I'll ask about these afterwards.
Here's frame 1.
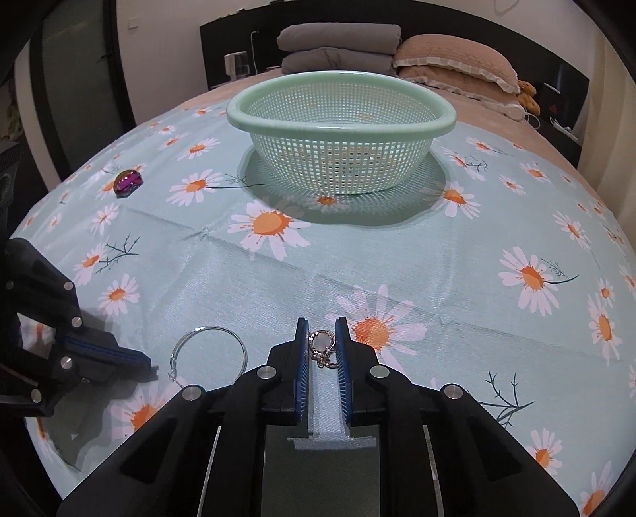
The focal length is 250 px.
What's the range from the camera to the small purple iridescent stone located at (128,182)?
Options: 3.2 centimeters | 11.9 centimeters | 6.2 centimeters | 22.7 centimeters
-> 22.7 centimeters
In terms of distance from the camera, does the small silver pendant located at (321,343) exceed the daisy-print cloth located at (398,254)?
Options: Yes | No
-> No
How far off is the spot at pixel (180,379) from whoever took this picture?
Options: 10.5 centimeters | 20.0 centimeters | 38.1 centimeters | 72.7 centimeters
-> 10.5 centimeters
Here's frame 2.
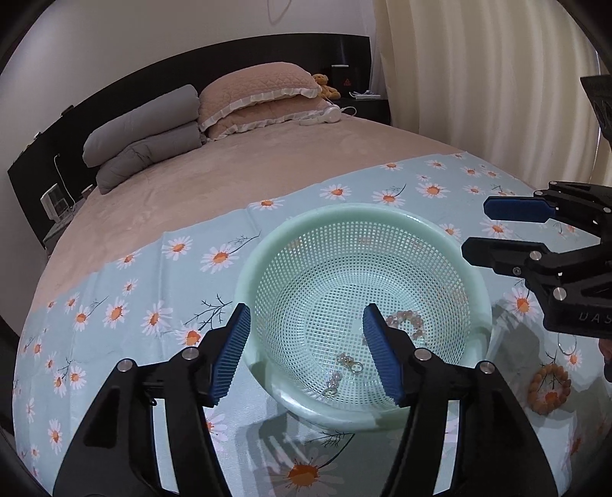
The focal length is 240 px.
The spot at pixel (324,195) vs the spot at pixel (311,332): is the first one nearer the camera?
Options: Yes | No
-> No
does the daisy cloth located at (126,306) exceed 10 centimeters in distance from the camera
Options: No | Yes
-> Yes
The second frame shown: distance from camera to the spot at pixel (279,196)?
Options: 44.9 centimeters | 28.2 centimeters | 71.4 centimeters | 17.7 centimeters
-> 44.9 centimeters
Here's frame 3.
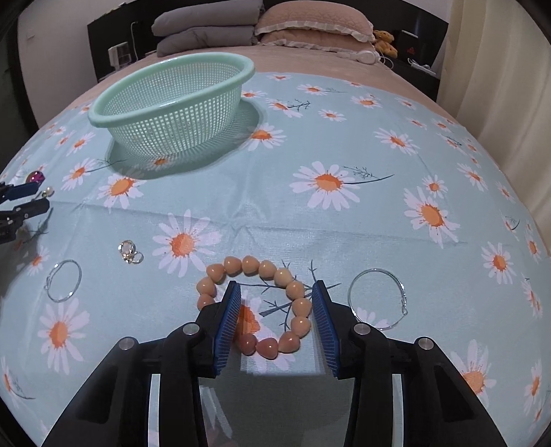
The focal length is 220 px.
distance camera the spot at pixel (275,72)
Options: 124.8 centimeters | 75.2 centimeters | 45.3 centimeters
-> 45.3 centimeters
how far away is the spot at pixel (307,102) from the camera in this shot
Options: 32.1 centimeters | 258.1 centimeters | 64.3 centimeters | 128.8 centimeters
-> 32.1 centimeters
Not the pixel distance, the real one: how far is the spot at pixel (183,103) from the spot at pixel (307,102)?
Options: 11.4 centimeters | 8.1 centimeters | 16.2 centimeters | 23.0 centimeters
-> 23.0 centimeters
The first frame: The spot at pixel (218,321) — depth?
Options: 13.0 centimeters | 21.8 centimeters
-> 13.0 centimeters
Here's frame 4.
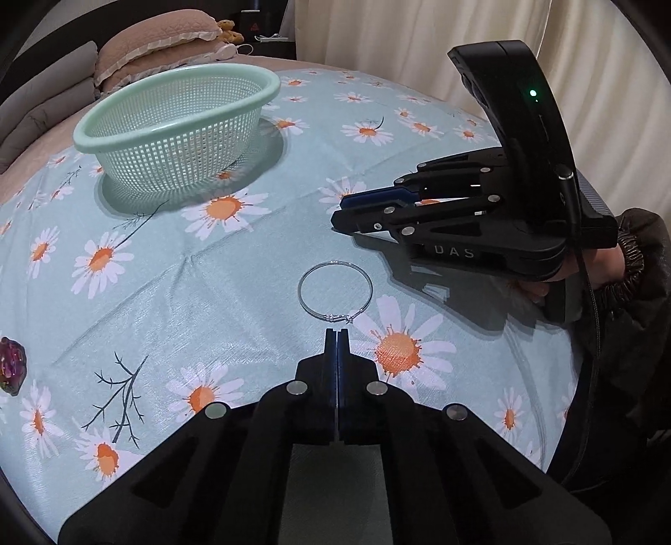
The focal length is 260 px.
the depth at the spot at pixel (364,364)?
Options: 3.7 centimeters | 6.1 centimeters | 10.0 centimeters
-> 10.0 centimeters
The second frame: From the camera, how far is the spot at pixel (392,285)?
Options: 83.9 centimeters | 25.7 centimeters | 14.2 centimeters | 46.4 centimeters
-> 25.7 centimeters
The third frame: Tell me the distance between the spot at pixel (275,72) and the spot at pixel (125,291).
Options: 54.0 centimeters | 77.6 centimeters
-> 54.0 centimeters
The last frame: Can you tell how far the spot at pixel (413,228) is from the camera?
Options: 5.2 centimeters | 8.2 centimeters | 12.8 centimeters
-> 12.8 centimeters
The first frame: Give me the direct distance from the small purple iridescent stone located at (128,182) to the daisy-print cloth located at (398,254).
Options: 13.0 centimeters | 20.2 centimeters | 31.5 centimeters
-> 31.5 centimeters
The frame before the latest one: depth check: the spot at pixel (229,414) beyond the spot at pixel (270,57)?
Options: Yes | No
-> No
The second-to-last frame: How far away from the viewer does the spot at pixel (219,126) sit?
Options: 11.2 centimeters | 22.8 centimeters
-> 22.8 centimeters
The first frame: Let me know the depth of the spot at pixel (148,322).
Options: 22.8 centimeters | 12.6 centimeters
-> 12.6 centimeters
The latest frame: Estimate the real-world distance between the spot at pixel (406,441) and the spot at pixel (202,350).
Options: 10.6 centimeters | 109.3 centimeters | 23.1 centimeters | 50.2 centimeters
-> 10.6 centimeters
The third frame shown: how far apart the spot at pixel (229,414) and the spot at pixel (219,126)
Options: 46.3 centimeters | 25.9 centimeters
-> 25.9 centimeters
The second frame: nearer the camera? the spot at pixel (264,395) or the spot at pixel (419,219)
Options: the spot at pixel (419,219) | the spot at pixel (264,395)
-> the spot at pixel (264,395)
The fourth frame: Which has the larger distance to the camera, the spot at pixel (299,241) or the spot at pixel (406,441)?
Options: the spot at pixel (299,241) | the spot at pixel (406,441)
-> the spot at pixel (299,241)
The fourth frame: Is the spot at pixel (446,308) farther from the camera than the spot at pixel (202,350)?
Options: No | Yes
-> Yes
